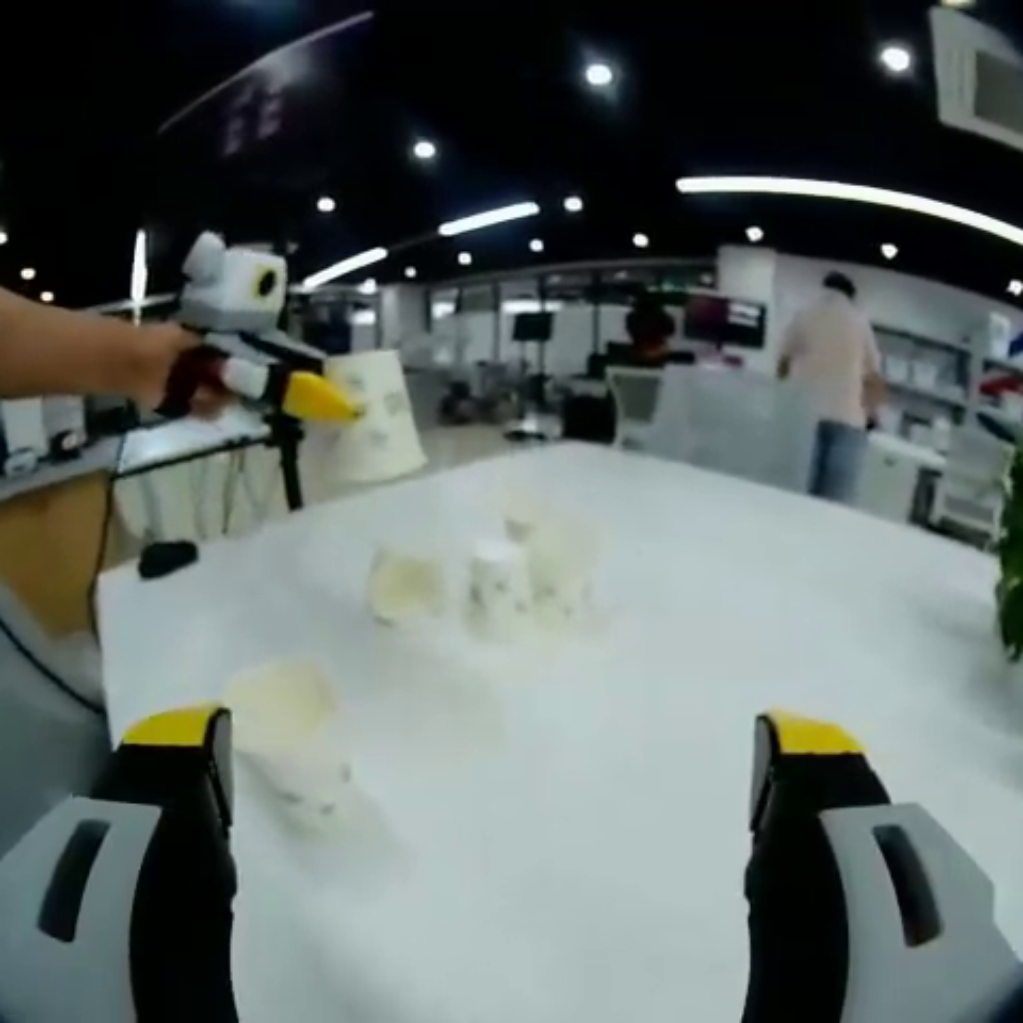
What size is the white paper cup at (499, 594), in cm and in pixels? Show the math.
True span ≈ 8.8 cm
Edges: (499, 542), (499, 638)
Span in pixels = 638 - 542 = 96 px
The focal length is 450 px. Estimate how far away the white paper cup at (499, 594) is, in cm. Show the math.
Depth = focal length × true span / span in pixels = 450 × 8.8 / 96 = 41.3 cm
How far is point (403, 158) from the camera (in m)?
2.92
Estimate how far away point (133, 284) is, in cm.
403.8
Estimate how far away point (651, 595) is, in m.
0.48
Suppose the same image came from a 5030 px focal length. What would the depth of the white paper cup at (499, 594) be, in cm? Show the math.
Depth = focal length × true span / span in pixels = 5030 × 8.8 / 96 = 461.1 cm
